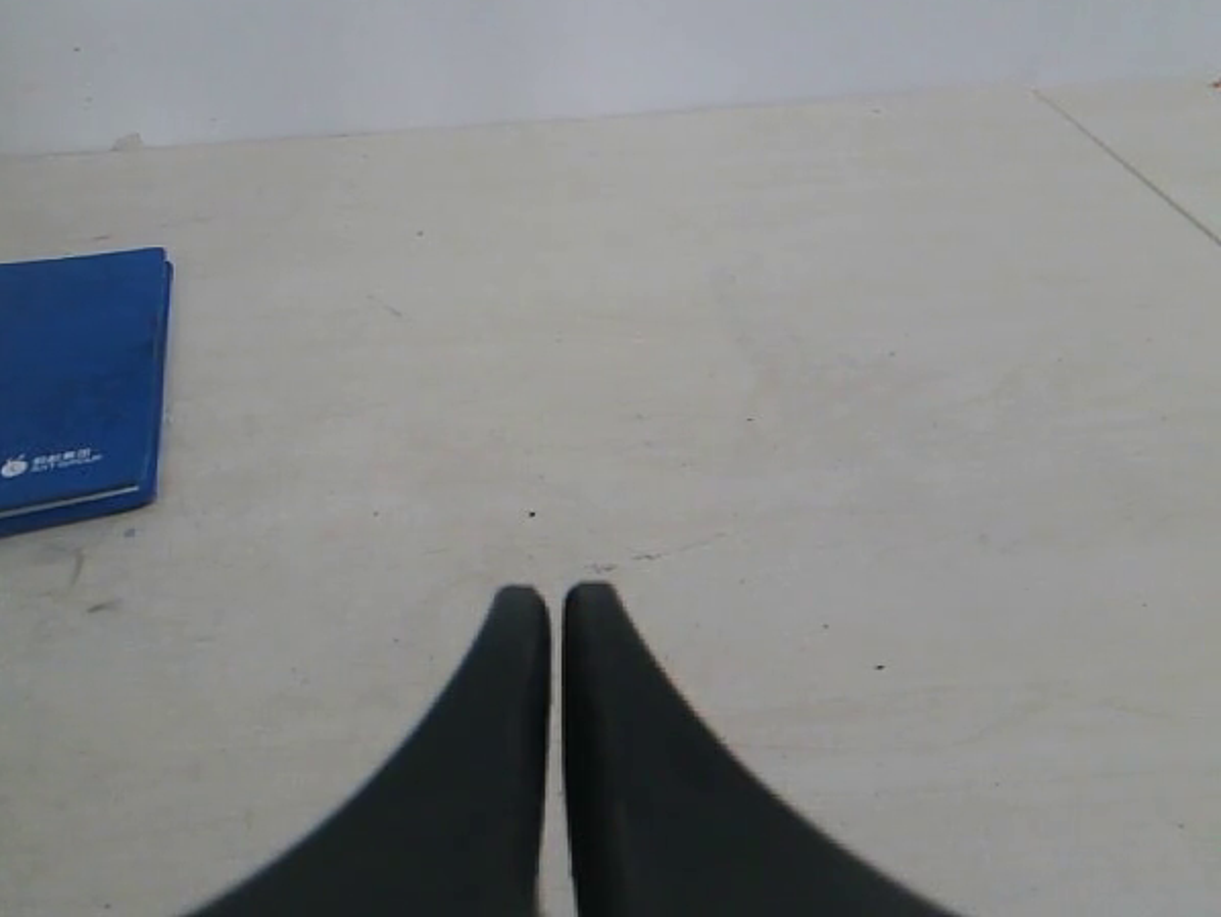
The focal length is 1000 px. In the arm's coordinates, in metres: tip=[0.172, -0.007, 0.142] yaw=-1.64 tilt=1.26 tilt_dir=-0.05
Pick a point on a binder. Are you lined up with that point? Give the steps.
Binder: at (37, 397)
Going straight down, the gripper lands: below the image
Error right in the image: about -0.220 m
Error up in the image: about 0.246 m
Image right, in the arm's axes = (cos(yaw), sin(yaw)) = (cos(-1.64), sin(-1.64)) = (-0.069, -0.998)
Image up, in the arm's axes = (-sin(yaw), cos(yaw)) = (0.998, -0.069)
Move = error right * image right + error up * image up = -0.220 * (-0.069, -0.998) + 0.246 * (0.998, -0.069) = (0.261, 0.203) m
Goal = tip + move = (0.172, -0.007) + (0.261, 0.203) = (0.433, 0.196) m
Distance to move = sqrt(0.261^2 + 0.203^2) = 0.331 m
Lined up (within 0.02 m)? 0.331 >= 0.02, so no
